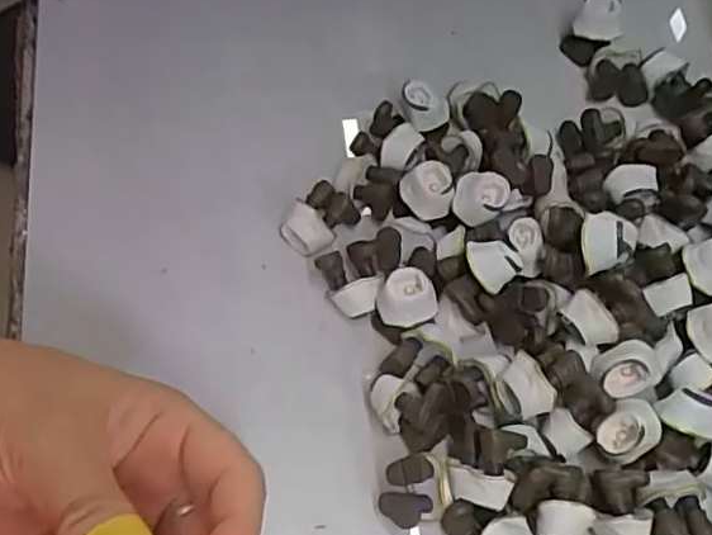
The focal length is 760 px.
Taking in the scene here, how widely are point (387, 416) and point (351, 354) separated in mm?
37

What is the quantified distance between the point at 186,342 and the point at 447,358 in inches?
4.18

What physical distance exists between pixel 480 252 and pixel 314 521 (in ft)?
0.378

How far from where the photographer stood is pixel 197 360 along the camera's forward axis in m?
0.305

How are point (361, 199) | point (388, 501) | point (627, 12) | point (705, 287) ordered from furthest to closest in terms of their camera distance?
1. point (627, 12)
2. point (361, 199)
3. point (705, 287)
4. point (388, 501)

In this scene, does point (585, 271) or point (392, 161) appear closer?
point (585, 271)

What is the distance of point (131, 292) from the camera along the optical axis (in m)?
0.317

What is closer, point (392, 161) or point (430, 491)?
point (430, 491)

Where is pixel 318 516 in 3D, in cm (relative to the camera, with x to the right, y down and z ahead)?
(-1.3, 9.0, 27.0)

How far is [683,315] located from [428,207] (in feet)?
0.352

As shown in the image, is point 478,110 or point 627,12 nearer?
point 478,110

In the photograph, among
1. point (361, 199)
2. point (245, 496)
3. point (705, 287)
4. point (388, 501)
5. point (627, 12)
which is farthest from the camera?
point (627, 12)

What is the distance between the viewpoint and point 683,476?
0.265 m

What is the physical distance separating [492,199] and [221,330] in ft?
0.404

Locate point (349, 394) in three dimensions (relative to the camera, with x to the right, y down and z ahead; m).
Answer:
(-0.003, 0.049, 0.292)

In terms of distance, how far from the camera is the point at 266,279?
0.321 metres

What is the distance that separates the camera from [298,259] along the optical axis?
0.319 m

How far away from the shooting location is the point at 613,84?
35.5 centimetres

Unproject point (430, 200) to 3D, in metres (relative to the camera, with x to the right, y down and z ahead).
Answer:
(0.030, -0.027, 0.314)

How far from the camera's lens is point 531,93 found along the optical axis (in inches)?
14.99

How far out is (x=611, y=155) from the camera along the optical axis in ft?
1.077

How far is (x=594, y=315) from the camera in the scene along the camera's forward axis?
0.275m

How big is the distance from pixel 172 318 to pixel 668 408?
19.3cm
